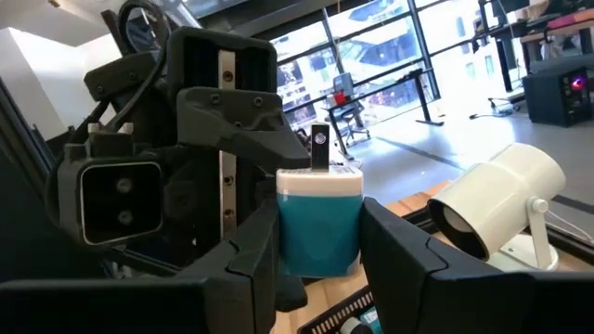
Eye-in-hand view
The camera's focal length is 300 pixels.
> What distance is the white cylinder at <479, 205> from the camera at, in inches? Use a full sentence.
The camera is separated from the white cylinder at <479, 205> by 15.3 in.
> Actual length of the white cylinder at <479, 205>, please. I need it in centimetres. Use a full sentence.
The estimated length of the white cylinder at <479, 205> is 17.2 cm.
